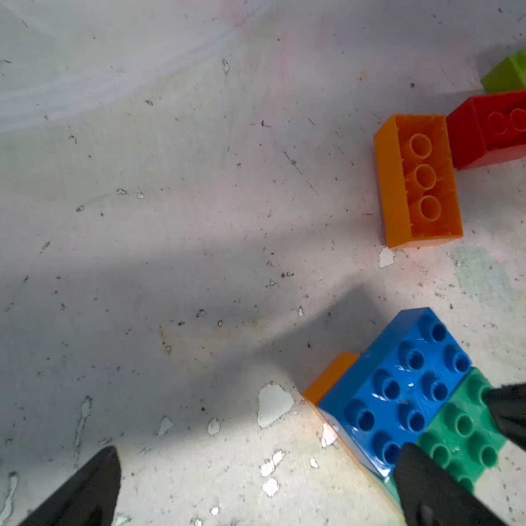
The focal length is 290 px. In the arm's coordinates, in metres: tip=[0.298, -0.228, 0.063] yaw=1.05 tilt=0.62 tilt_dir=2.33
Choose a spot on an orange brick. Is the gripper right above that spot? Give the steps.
Orange brick: pixel (421, 211)
Where the gripper would land: (237, 402)
Offset right in the picture ≈ 0.096 m
Offset up in the picture ≈ 0.092 m
Picture right, in the arm's axes = (cos(yaw), sin(yaw)) = (cos(1.05), sin(1.05)) = (0.498, 0.867)
Picture up, in the arm's axes = (-sin(yaw), cos(yaw)) = (-0.867, 0.498)
Move = offset right × picture right + offset up × picture up = 0.096 × (0.498, 0.867) + 0.092 × (-0.867, 0.498) = (-0.032, 0.129) m
Target = tip + move = (0.298, -0.228) + (-0.032, 0.129) = (0.266, -0.099) m
Length of the move = √((-0.032)² + 0.129²) = 0.133 m
Lined up (within 0.02 m)? 0.133 ≥ 0.02, so no
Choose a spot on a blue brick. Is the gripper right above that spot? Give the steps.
Blue brick: pixel (386, 399)
Where the gripper would land: (237, 402)
Offset right in the picture ≈ 0.052 m
Offset up in the picture ≈ 0.009 m
Picture right, in the arm's axes = (cos(yaw), sin(yaw)) = (cos(1.05), sin(1.05)) = (0.498, 0.867)
Picture up, in the arm's axes = (-sin(yaw), cos(yaw)) = (-0.867, 0.498)
Move = offset right × picture right + offset up × picture up = 0.052 × (0.498, 0.867) + 0.009 × (-0.867, 0.498) = (0.018, 0.050) m
Target = tip + move = (0.298, -0.228) + (0.018, 0.050) = (0.316, -0.178) m
Length of the move = √(0.018² + 0.050²) = 0.053 m
Lined up (within 0.02 m)? 0.053 ≥ 0.02, so no
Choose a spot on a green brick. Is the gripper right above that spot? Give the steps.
Green brick: pixel (462, 441)
Where the gripper would land: (237, 402)
Offset right in the picture ≈ 0.088 m
Offset up in the picture ≈ -0.009 m
Picture right, in the arm's axes = (cos(yaw), sin(yaw)) = (cos(1.05), sin(1.05)) = (0.498, 0.867)
Picture up, in the arm's axes = (-sin(yaw), cos(yaw)) = (-0.867, 0.498)
Move = offset right × picture right + offset up × picture up = 0.088 × (0.498, 0.867) + (-0.009) × (-0.867, 0.498) = (0.052, 0.072) m
Target = tip + move = (0.298, -0.228) + (0.052, 0.072) = (0.350, -0.156) m
Length of the move = √(0.052² + 0.072²) = 0.089 m
Lined up (within 0.02 m)? 0.089 ≥ 0.02, so no
